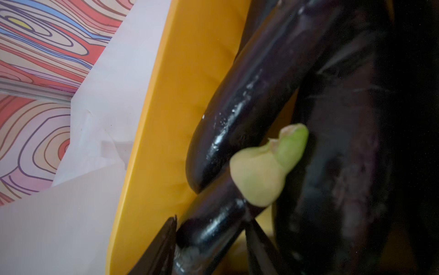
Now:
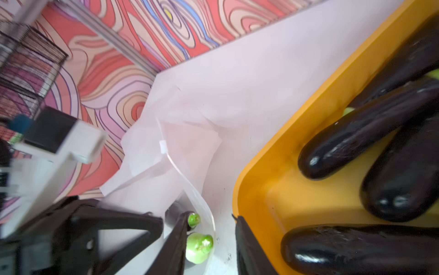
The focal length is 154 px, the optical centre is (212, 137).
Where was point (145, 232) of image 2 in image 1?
out of view
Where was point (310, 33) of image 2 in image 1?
out of view
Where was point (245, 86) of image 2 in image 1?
[140, 85]
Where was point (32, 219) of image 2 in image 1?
out of view
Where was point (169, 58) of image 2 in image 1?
[72, 76]
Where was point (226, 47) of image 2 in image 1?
[117, 37]
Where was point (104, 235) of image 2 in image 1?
out of view
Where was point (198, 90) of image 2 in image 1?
[105, 107]
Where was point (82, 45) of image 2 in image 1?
out of view
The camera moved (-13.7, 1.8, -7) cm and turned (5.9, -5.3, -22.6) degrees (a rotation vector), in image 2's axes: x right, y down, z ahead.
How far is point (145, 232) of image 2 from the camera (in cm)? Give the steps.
Same point in image 1: out of view, so can't triangulate
Estimated depth ≈ 16.1 cm
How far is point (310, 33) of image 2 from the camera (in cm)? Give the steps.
Same point in image 1: out of view, so can't triangulate
Estimated depth ≈ 29.4 cm
